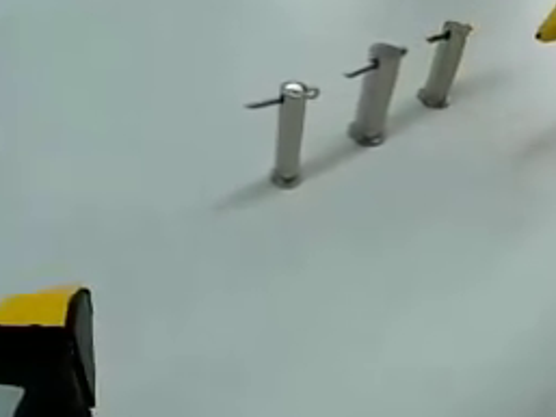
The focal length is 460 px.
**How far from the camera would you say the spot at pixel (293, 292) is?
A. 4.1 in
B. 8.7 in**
B

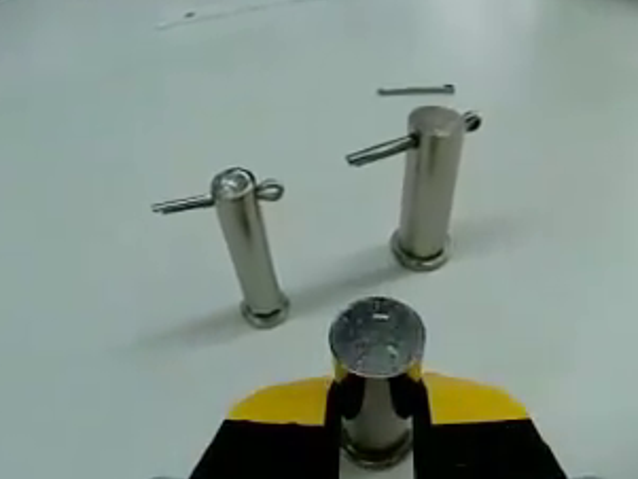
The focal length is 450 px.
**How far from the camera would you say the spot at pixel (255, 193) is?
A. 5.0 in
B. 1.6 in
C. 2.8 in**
A

